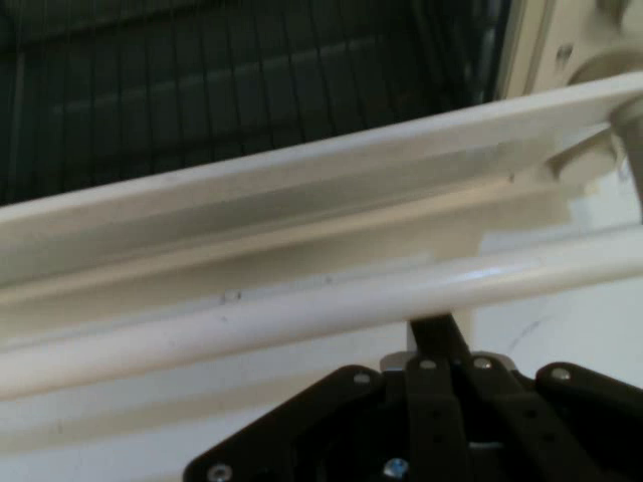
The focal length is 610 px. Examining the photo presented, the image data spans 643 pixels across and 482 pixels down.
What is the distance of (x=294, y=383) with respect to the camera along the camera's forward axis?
421 mm

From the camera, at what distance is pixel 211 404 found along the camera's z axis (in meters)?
0.424

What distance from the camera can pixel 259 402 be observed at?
0.420m

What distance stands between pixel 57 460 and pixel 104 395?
5.1 centimetres

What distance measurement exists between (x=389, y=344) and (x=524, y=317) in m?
0.094

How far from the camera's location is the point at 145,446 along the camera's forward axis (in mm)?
417

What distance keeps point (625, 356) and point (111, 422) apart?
34.8 centimetres

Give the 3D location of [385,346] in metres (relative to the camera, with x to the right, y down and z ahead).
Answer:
(0.043, 0.074, 0.418)

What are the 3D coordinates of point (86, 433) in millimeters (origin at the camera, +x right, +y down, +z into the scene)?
(-163, 134, 426)

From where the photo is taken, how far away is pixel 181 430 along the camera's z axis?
41.9cm

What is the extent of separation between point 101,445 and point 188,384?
6.9 centimetres

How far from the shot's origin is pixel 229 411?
16.54 inches

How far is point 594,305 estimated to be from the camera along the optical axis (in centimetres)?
41.4

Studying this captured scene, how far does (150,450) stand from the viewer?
16.35 inches

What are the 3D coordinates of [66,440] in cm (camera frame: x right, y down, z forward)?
(-17.7, 13.9, 42.6)

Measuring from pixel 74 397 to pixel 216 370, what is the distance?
0.340 ft

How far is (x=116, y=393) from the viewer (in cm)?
43.7

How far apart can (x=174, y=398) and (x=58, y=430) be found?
8.3cm
